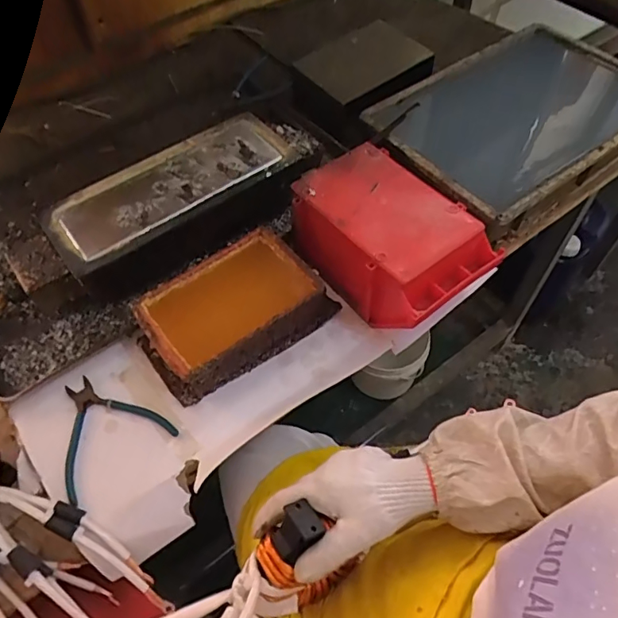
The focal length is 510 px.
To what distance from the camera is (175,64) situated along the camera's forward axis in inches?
40.15

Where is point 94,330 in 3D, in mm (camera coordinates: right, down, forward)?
(-281, 28, 662)

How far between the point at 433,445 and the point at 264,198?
42.9cm

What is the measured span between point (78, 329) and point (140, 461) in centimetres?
21.0

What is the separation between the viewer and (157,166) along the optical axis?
2.348ft

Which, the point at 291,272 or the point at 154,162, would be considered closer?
the point at 291,272

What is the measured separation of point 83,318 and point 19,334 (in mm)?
83

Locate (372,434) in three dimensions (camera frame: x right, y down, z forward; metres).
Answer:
(0.156, 0.311, 1.251)

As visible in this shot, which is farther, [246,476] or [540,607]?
[246,476]

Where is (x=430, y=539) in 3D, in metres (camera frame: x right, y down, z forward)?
(0.111, 0.209, 0.459)

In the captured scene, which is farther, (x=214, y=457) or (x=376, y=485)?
(x=214, y=457)

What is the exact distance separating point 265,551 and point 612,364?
139.4 centimetres

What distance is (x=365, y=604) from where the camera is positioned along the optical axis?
0.47 m

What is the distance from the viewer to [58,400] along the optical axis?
60.4 centimetres

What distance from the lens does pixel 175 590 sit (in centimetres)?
102.9

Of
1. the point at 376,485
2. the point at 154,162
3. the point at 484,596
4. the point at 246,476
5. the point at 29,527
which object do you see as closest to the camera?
the point at 484,596

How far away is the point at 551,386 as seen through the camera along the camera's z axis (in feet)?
4.72

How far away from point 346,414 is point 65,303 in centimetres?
92.8

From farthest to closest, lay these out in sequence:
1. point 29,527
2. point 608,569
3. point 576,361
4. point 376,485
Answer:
point 576,361 > point 29,527 > point 376,485 > point 608,569

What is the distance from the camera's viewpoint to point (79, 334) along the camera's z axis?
65.7cm

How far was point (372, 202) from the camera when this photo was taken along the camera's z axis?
0.61 meters

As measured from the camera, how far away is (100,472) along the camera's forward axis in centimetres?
55.8

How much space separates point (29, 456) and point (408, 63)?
0.84 m
